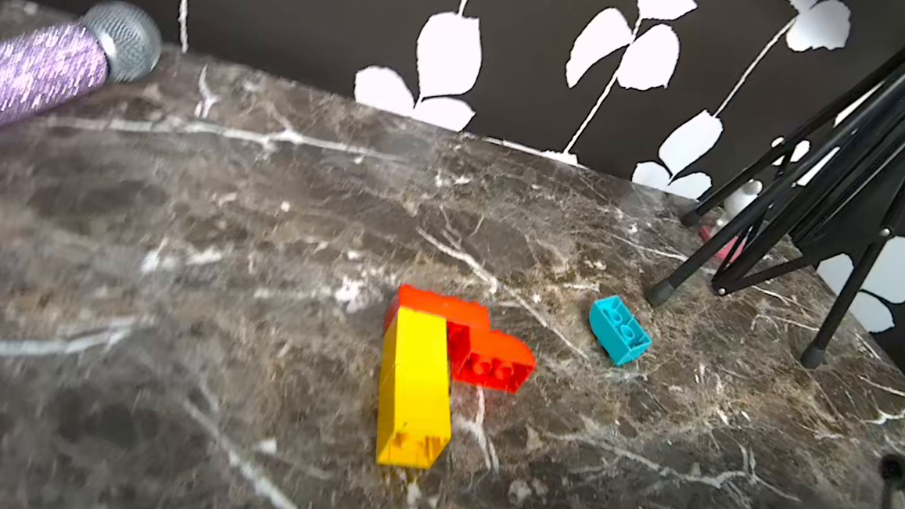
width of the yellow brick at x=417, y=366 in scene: 0.038 m
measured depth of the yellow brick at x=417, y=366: 0.300 m
